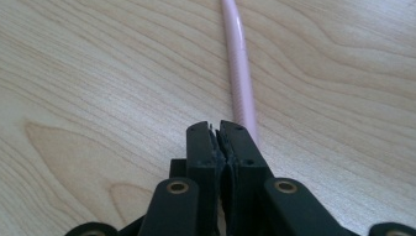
- How long would a straight line from the toothbrush at x=241, y=78 to the spot at x=290, y=108 be? Roughly is fine. Write numbers in words.
- three centimetres
- Which is the closer of the two, the spot at x=138, y=25 or the toothbrush at x=241, y=78?
- the toothbrush at x=241, y=78
- Along the camera's depth axis, how much farther is the spot at x=275, y=15 than the spot at x=290, y=108? Roughly is fine. Write numbers in words.
- three centimetres
- checking depth order, the spot at x=329, y=5 or the spot at x=243, y=119 nearer the camera?
- the spot at x=243, y=119
- What distance separates the spot at x=234, y=100 from the camera? Roughly is fine. Write numbers in words.
- thirteen centimetres
- is the spot at x=123, y=88 further away than 9 centimetres from cam
- yep
- Distance of the spot at x=234, y=100 relative to the spot at x=275, y=15? Roughly is fine. Write numbers in words.
- six centimetres
- In three-dimensional space, how far apart are the spot at x=243, y=119 and the spot at x=329, y=5? Roughly is fine. Write numbers in words.
- nine centimetres
